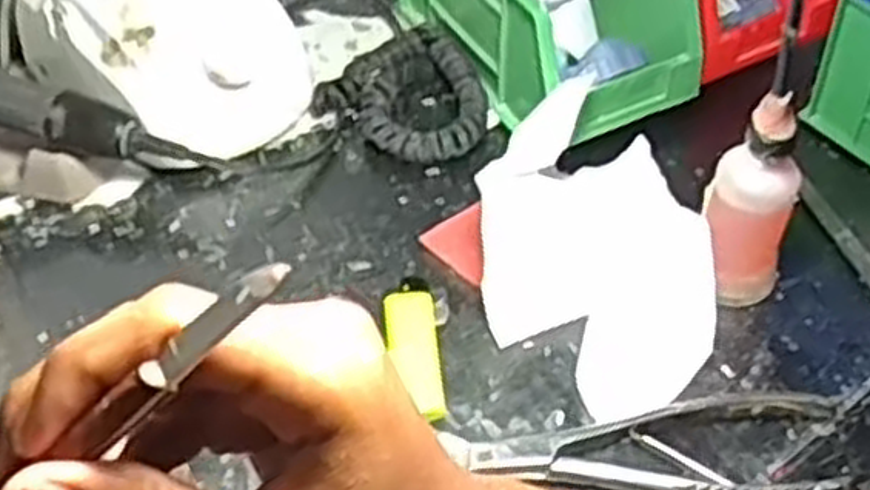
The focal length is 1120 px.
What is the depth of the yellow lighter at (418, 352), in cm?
51.1
